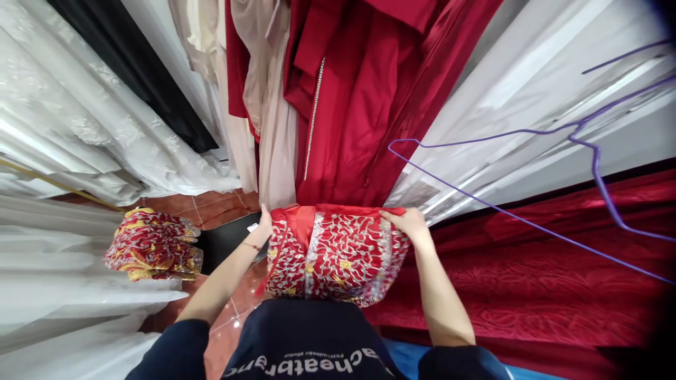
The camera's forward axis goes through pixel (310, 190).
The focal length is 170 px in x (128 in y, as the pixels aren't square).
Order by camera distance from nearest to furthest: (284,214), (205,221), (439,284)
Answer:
(439,284), (284,214), (205,221)

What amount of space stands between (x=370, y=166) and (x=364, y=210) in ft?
0.83

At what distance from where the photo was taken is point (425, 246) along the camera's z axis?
1.052 ft

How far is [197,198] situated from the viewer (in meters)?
1.91

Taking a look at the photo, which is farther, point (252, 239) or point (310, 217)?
point (310, 217)

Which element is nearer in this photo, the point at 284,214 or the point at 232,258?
the point at 232,258

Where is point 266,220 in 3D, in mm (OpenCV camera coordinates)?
(-127, 115, 477)

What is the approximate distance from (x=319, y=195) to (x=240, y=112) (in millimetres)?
562

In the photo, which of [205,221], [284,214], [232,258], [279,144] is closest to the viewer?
[232,258]

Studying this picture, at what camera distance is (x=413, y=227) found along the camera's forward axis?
0.34m

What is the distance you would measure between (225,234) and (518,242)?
1224 millimetres

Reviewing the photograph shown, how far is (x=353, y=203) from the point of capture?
825 mm

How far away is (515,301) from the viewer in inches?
11.73

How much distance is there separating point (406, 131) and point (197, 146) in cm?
164.5

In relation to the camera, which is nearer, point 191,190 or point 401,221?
point 401,221

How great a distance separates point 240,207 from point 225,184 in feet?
1.62

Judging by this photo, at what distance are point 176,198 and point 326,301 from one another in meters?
2.10

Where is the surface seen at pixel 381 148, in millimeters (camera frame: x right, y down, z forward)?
(228, -177, 533)

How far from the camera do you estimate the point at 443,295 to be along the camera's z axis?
291 mm

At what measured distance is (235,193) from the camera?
1.87 m

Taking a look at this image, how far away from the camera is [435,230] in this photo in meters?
0.67

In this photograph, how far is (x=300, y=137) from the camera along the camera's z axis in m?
0.61

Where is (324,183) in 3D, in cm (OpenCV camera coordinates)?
(6.0, -4.2, 73.5)
